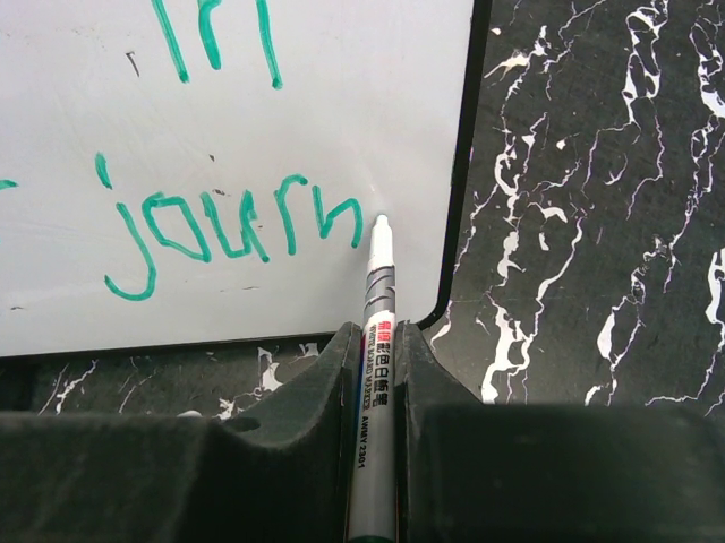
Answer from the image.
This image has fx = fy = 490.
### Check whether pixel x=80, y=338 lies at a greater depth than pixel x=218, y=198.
yes

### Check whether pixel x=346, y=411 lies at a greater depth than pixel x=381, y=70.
no

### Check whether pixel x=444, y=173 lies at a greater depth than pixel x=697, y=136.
no

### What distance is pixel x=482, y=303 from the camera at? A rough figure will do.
27 centimetres

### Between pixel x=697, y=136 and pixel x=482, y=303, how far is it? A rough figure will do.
19 centimetres

